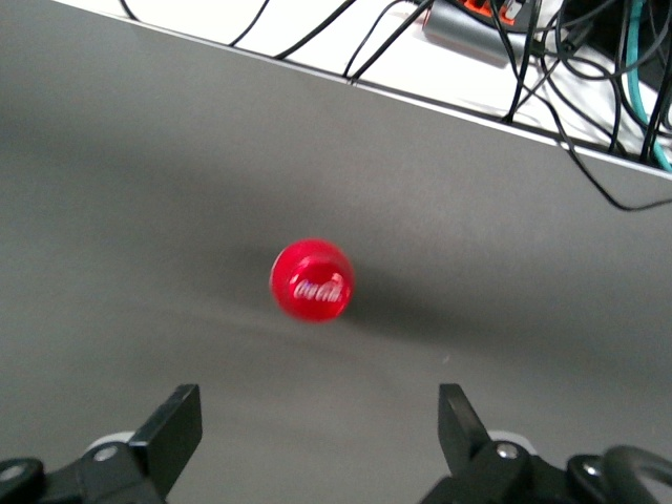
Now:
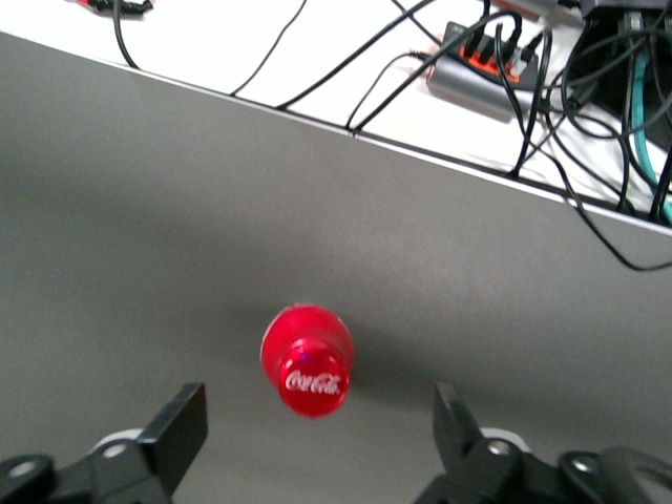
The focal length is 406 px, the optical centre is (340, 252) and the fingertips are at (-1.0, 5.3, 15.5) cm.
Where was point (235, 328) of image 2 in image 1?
[244, 270]
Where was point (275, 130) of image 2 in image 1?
[275, 80]
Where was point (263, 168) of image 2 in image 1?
[264, 117]
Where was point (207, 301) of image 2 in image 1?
[216, 246]
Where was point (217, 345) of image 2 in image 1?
[228, 287]
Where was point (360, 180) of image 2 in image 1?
[359, 127]
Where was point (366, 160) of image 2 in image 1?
[365, 107]
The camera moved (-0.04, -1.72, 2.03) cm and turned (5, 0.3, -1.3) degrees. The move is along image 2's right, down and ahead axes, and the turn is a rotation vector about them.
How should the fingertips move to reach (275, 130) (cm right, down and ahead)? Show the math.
Match in image 1: (275, 80)
Lens distortion: small, but the parallax is too slight for a reliable depth
Estimated depth ~ 33.9 cm
Right of the camera = (x - centre x) * depth / focal length = (275 - 340) * 33.9 / 406 = -5.4 cm
Down from the camera = (y - centre y) * depth / focal length = (130 - 252) * 33.9 / 406 = -10.2 cm
From the fingertips = (right, down, depth) - fingertips = (-5.4, -10.2, 33.9) - (-1.0, 5.3, 15.5) = (-4.4, -15.5, 18.4) cm
Would closing now pinch that exact spot? no
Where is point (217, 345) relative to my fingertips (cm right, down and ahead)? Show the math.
Match in image 1: (228, 287)
Lens distortion: small, but the parallax is too slight for a reliable depth
Estimated depth ~ 31.9 cm
Right of the camera = (x - centre x) * depth / focal length = (217 - 340) * 31.9 / 406 = -9.7 cm
Down from the camera = (y - centre y) * depth / focal length = (345 - 252) * 31.9 / 406 = 7.3 cm
From the fingertips = (right, down, depth) - fingertips = (-9.7, 7.3, 31.9) - (-1.0, 5.3, 15.5) = (-8.7, 2.0, 16.4) cm
Would closing now pinch that exact spot? no
